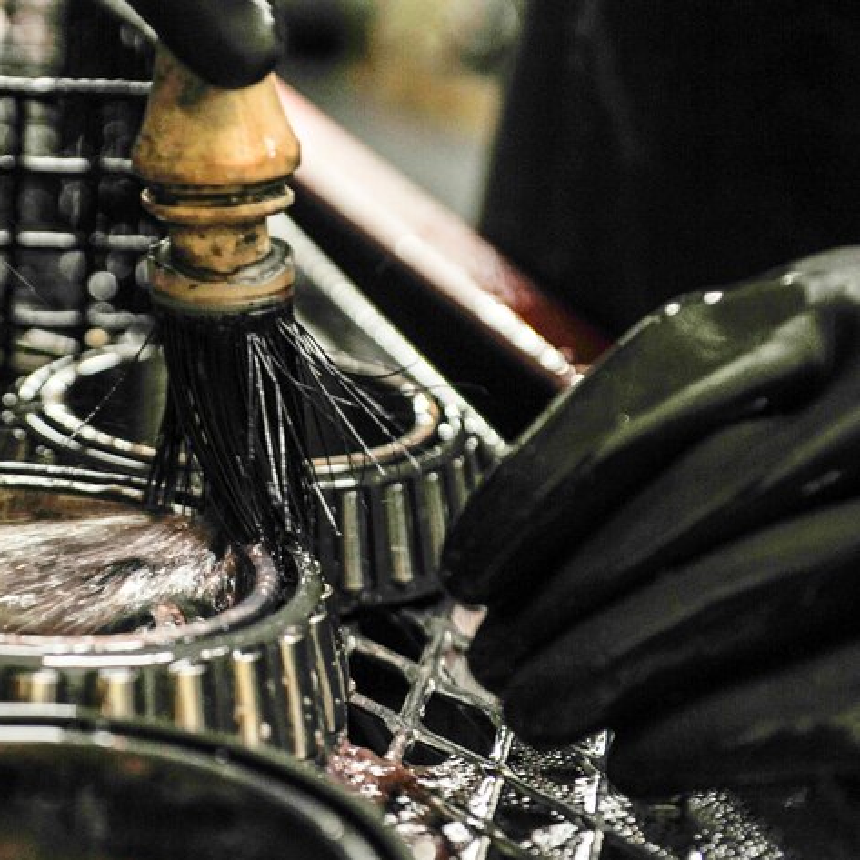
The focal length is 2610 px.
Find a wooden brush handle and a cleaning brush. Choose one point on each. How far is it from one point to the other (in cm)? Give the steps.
Wooden brush handle: pixel (215, 186), depth: about 48.6 cm
Cleaning brush: pixel (235, 311), depth: about 49.7 cm
Offset in the image plane: about 2.3 cm
Depth offset = 49.7 - 48.6 = 1.1 cm
Straight-line distance = sqrt(offset in the image plane^2 + depth offset^2) = sqrt(2.3^2 + 1.1^2) = 2.5 cm
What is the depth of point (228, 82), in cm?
47.6
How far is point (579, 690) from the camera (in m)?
0.465
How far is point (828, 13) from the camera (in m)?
0.616
